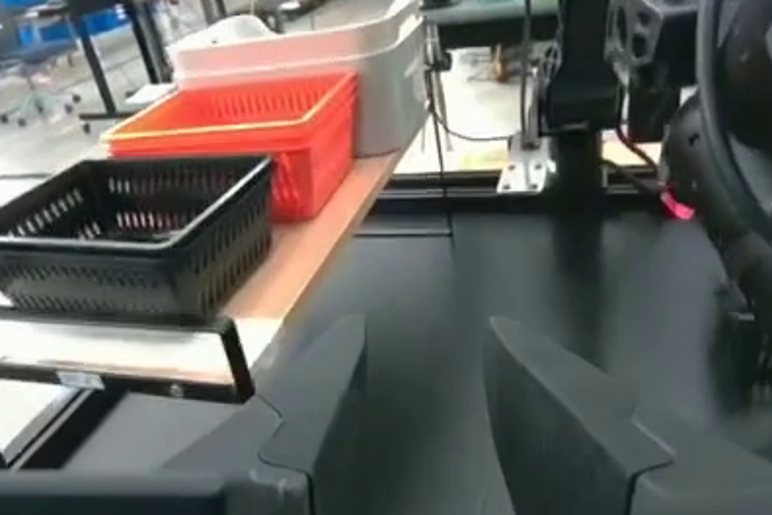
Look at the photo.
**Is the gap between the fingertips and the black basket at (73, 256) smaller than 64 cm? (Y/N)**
Y.

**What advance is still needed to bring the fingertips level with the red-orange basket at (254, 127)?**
28.7 cm.

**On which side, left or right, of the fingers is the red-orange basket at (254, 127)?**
Left.

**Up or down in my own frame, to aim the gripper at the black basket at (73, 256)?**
Down.

